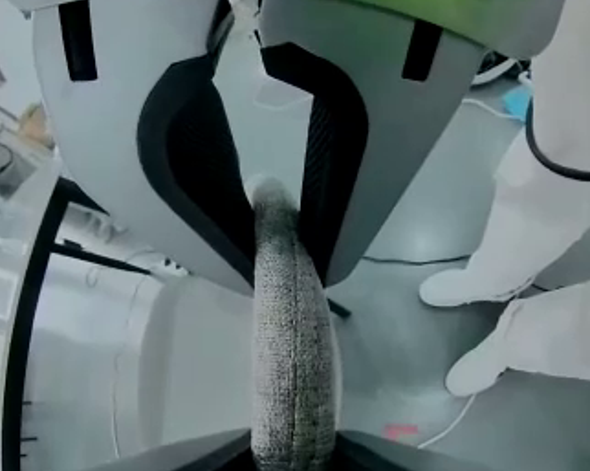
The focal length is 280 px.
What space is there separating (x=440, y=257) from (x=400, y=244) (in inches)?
5.47

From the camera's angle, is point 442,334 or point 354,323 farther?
point 354,323

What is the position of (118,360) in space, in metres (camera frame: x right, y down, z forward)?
(-0.924, 0.609, 1.178)

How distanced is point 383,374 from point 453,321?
10.51 inches

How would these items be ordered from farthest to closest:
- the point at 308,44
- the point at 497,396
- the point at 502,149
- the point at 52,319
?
1. the point at 52,319
2. the point at 502,149
3. the point at 497,396
4. the point at 308,44

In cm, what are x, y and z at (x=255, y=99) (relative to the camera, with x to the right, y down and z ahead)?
(-23.6, -84.3, 167.3)

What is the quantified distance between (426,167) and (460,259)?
382 millimetres

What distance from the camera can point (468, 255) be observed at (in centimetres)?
81.0

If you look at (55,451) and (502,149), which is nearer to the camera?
(502,149)

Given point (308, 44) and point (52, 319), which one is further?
point (52, 319)

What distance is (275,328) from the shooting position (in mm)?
60

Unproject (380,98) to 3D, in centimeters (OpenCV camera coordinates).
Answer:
(2.0, -3.3, 6.3)

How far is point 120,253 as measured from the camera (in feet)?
4.97

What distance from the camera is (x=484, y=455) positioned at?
52.6 centimetres

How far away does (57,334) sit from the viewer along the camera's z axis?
1462 millimetres

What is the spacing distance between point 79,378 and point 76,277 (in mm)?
716

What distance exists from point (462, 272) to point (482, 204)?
0.32 metres

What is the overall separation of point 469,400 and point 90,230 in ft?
7.35

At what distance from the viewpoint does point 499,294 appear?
594 mm

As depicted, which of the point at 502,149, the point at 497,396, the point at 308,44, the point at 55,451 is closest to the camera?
the point at 308,44

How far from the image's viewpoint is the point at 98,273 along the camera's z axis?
1.53 metres

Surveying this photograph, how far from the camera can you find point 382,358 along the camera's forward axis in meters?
0.76

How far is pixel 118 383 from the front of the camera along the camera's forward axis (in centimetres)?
110.8
